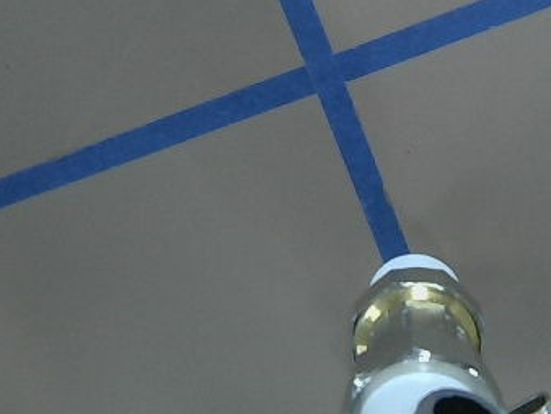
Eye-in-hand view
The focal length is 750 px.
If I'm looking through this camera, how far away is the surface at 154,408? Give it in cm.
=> It's roughly 29.8 cm from the lens.
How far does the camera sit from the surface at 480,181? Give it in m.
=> 0.247 m.
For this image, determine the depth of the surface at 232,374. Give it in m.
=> The surface at 232,374 sits about 0.287 m away.
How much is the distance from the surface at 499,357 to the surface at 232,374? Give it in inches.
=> approx 3.8 in
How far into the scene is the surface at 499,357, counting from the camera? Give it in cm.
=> About 26.7 cm.
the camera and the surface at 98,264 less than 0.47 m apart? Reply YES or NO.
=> YES
